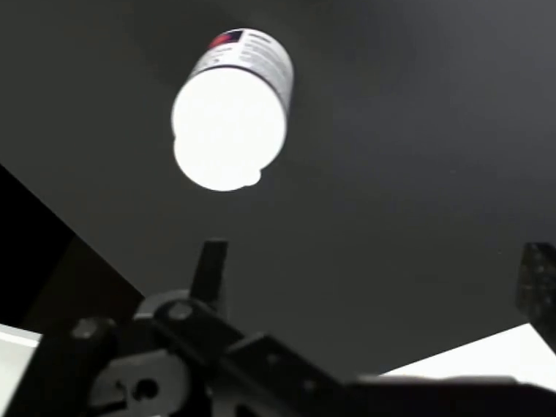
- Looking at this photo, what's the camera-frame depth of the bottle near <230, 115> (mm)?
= 247
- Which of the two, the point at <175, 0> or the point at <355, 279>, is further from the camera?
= point at <355, 279>
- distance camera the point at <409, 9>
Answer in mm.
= 293
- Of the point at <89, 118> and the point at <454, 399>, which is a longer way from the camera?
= point at <89, 118>
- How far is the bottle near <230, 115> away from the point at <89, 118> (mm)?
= 146
